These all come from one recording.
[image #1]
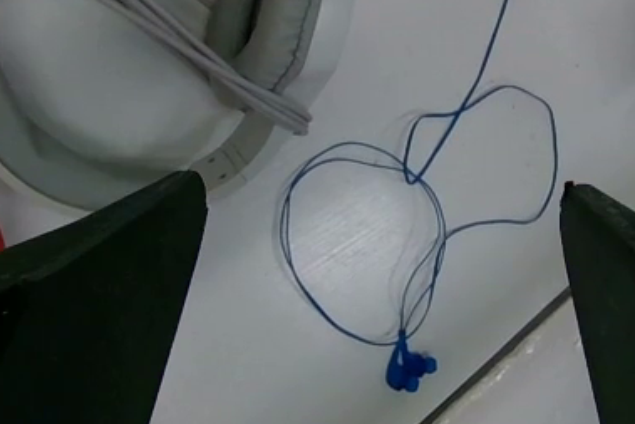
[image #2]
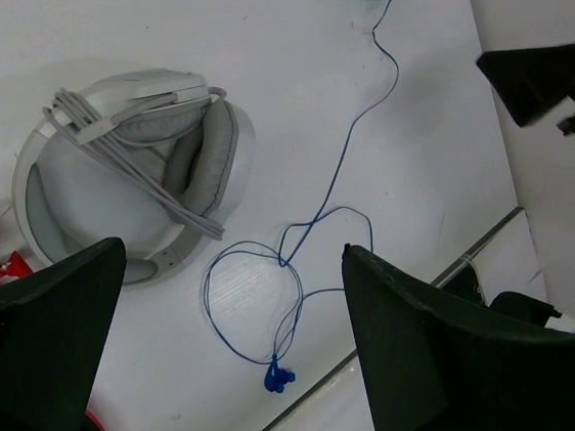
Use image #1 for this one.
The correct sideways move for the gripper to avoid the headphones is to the right.
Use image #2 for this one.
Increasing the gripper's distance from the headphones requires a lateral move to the right.
